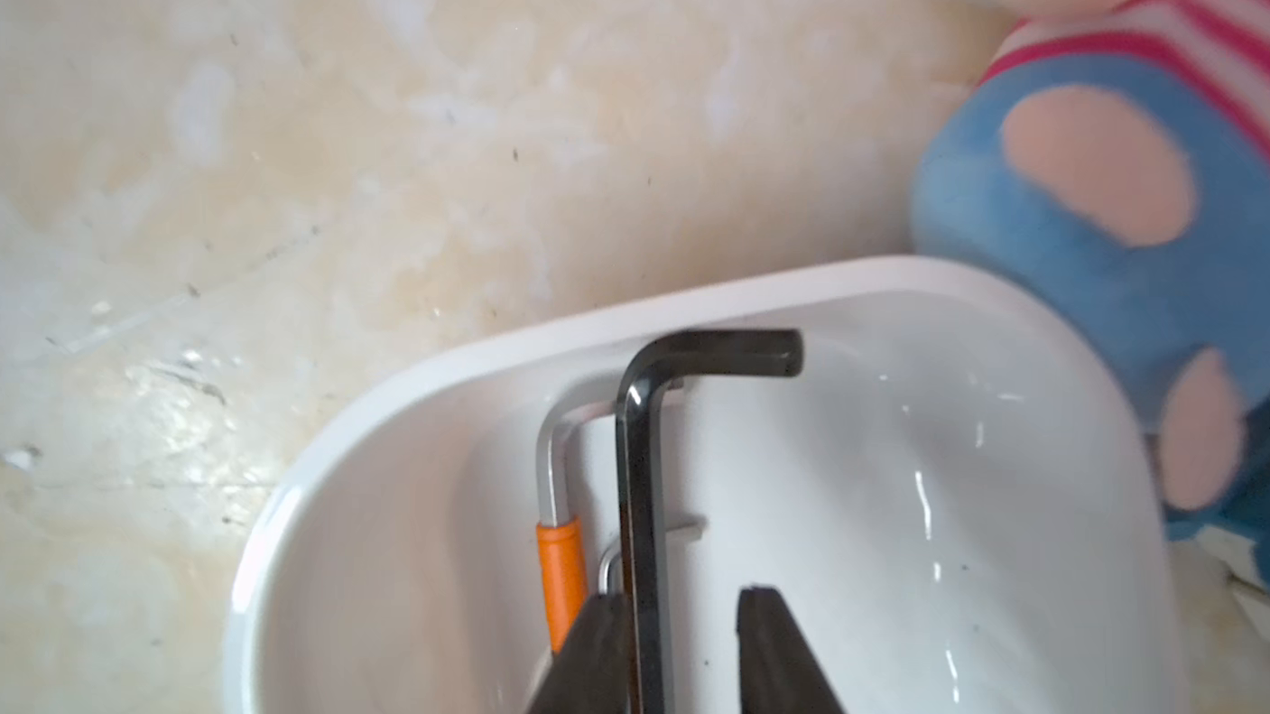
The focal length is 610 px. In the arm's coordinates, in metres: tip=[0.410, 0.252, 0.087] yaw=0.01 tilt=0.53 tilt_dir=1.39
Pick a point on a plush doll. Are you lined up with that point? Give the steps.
Plush doll: pixel (1165, 182)
Spot straight below the gripper: (661, 521)
Gap right in the picture ≈ 0.079 m
Gap up in the picture ≈ 0.071 m
Picture right, in the arm's axes = (cos(yaw), sin(yaw)) = (cos(0.01), sin(0.01)) = (1.000, 0.010)
Picture up, in the arm's axes = (-sin(yaw), cos(yaw)) = (-0.010, 1.000)
Move = gap right × picture right + gap up × picture up = 0.079 × (1.000, 0.010) + 0.071 × (-0.010, 1.000) = (0.078, 0.072) m
Target = tip + move = (0.410, 0.252) + (0.078, 0.072) = (0.488, 0.324) m
Distance to move = √(0.078² + 0.072²) = 0.106 m
Lined up (within 0.02 m)? 0.106 ≥ 0.02, so no
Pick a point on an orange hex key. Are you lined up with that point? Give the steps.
Orange hex key: pixel (559, 568)
Spot straight below the gripper: (661, 521)
Gap right in the picture ≈ -0.026 m
Gap up in the picture ≈ -0.008 m
Picture right, in the arm's axes = (cos(yaw), sin(yaw)) = (cos(0.01), sin(0.01)) = (1.000, 0.010)
Picture up, in the arm's axes = (-sin(yaw), cos(yaw)) = (-0.010, 1.000)
Move = gap right × picture right + gap up × picture up = -0.026 × (1.000, 0.010) + (-0.008) × (-0.010, 1.000) = (-0.026, -0.008) m
Target = tip + move = (0.410, 0.252) + (-0.026, -0.008) = (0.384, 0.244) m
Distance to move = √((-0.026)² + (-0.008)²) = 0.027 m
Lined up (within 0.02 m)? 0.027 ≥ 0.02, so no
